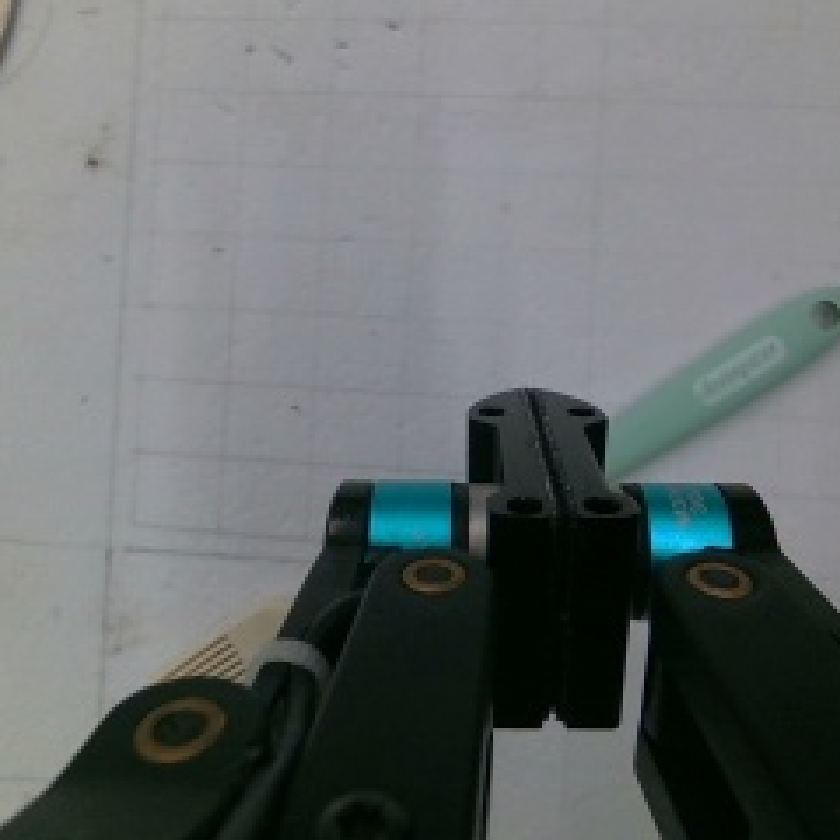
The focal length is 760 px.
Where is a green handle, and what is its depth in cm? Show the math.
Location: (792, 334)
Edge pixels: (711, 352), (744, 405)
Apparent span = sqrt((744 - 711)^2 + (405 - 352)^2) = 62 px
Real span ≈ 1.6 cm
Depth = focal length * real span / apparent span = 760 * 1.6 / 62 = 19.6 cm
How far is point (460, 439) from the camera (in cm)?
19.6
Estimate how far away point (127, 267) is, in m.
0.204
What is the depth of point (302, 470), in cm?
20.0
